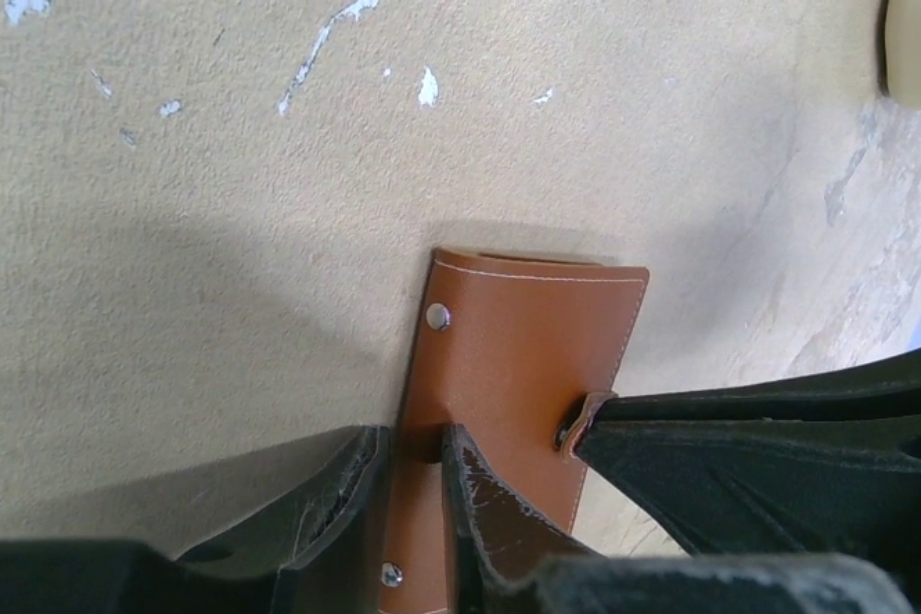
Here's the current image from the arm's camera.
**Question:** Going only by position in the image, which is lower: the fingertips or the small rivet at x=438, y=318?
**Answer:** the fingertips

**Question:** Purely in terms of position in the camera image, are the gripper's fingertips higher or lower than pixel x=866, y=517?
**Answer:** higher

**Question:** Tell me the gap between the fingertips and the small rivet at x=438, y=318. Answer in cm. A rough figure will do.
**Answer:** 3 cm

